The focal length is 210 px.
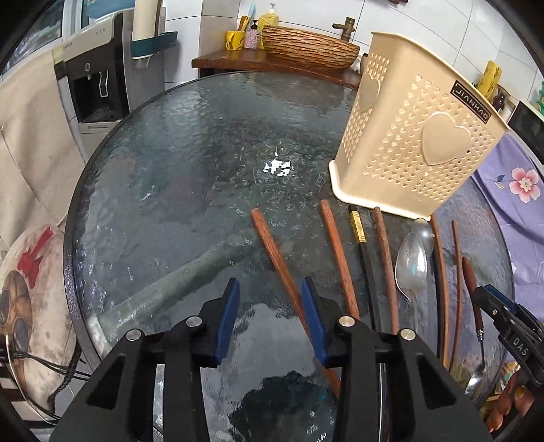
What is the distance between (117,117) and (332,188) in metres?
0.782

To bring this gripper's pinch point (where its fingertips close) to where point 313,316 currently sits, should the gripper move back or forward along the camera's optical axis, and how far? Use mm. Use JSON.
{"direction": "back", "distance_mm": 43}

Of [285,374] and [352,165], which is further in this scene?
[352,165]

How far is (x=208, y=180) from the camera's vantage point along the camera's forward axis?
0.182 meters

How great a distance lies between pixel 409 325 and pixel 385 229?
3.49 inches

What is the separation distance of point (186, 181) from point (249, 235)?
82 mm

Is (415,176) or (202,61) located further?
(202,61)

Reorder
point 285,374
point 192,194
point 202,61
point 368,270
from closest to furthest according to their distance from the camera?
point 285,374 → point 368,270 → point 192,194 → point 202,61

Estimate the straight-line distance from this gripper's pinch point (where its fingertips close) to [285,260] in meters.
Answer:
0.023

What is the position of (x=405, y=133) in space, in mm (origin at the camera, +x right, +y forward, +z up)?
(99, 119, 71)

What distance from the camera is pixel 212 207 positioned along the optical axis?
16.6cm

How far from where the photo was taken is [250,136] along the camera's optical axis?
23.4 centimetres

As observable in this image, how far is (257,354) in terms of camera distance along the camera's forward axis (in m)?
0.110

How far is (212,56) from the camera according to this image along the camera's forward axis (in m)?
0.549

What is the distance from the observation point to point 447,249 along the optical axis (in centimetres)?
18.3

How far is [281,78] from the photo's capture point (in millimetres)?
415

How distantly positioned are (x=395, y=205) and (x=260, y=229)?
141mm

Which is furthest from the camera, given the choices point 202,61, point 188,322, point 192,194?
point 202,61

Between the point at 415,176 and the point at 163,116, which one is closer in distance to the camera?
the point at 415,176

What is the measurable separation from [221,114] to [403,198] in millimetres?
257

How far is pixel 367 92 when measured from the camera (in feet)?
0.415

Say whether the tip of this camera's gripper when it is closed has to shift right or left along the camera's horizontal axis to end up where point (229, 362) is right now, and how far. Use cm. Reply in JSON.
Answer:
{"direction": "left", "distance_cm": 2.5}

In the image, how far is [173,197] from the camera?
0.544ft

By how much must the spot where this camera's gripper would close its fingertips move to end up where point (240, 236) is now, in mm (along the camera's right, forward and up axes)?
(-23, 24, 29)

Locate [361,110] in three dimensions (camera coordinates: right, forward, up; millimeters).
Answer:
(75, 141, 98)

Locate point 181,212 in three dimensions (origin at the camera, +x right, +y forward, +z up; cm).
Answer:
(-7.4, 15.8, 1.3)

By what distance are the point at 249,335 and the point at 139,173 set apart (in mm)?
182
